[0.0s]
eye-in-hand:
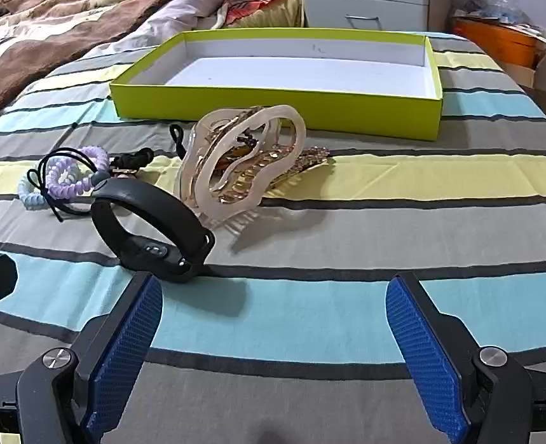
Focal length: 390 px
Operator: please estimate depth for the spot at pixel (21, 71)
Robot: 0.620 meters
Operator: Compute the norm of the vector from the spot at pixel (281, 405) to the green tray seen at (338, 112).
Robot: 0.205 meters
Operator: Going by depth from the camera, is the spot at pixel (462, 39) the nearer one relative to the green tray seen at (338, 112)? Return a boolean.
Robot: false
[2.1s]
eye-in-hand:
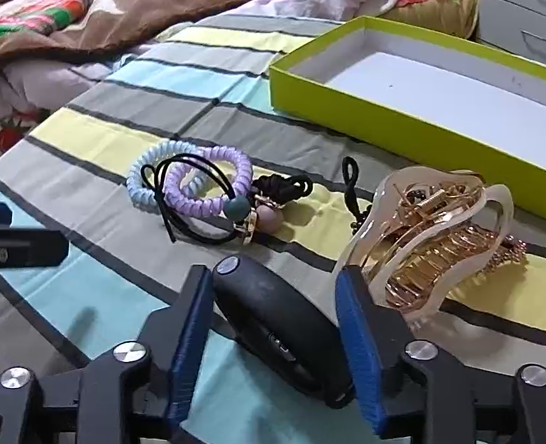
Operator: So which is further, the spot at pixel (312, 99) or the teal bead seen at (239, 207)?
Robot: the spot at pixel (312, 99)
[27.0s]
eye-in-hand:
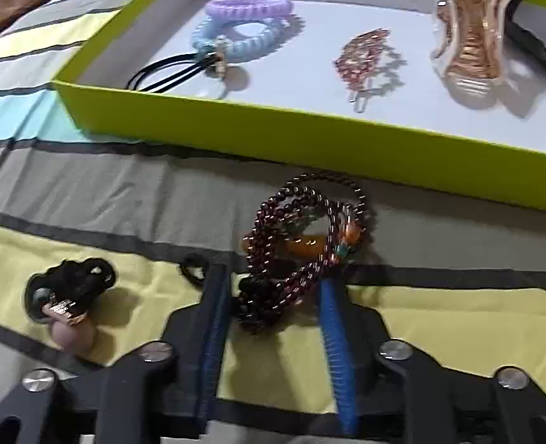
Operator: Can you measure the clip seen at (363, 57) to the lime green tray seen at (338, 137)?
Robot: 0.075 meters
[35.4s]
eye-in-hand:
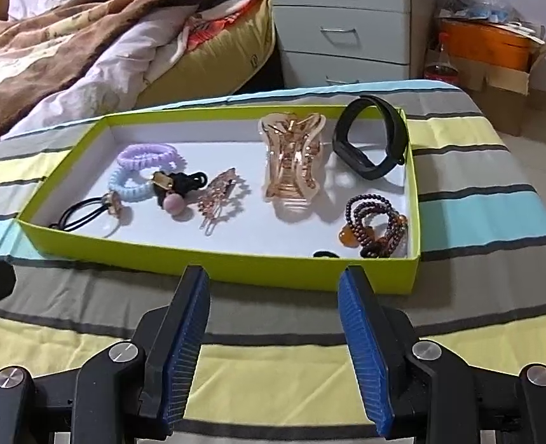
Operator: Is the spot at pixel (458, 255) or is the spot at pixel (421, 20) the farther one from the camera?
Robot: the spot at pixel (421, 20)
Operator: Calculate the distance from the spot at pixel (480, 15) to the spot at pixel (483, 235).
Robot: 1.083 meters
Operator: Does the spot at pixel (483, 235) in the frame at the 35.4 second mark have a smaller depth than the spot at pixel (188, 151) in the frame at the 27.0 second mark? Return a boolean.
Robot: false
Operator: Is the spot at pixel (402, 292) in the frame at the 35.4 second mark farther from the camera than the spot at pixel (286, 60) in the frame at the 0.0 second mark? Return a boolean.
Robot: false
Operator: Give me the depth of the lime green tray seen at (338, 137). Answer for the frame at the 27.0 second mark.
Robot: 0.133 meters
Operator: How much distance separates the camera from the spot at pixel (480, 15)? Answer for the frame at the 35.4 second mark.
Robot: 0.955 meters
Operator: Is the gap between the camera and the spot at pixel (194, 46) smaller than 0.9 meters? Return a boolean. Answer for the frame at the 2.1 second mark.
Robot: true
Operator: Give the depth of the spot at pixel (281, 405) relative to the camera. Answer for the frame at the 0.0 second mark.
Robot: 0.146 meters
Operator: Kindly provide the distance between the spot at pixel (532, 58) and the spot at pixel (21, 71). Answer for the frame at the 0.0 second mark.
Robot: 1.386 meters
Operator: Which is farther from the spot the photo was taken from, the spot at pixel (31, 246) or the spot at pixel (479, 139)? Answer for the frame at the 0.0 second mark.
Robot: the spot at pixel (479, 139)
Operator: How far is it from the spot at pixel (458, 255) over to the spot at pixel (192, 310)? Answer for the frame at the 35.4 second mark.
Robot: 0.183 meters
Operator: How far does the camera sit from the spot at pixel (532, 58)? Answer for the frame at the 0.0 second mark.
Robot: 0.955 meters
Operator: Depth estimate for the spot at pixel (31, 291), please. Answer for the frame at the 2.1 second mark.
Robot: 0.185 meters
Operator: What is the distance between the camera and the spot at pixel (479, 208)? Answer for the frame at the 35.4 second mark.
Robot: 0.244 meters
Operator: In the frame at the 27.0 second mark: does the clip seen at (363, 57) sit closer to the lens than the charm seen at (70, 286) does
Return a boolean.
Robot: false
